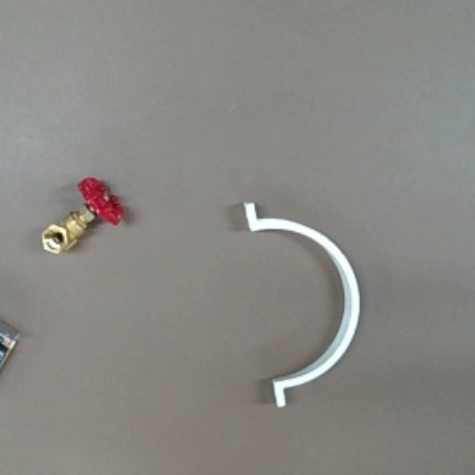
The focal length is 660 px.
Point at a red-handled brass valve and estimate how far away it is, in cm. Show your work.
Pixel: (100, 202)
Endpoints: (46, 229), (113, 195)
Apparent span = sqrt((113 - 46)**2 + (229 - 195)**2) = 75 px
Real span ~ 6.9 cm
Depth = focal length * real span / apparent span = 660 * 6.9 / 75 = 60.7 cm
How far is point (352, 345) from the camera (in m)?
0.649
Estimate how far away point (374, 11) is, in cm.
59.3
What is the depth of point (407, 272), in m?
0.634
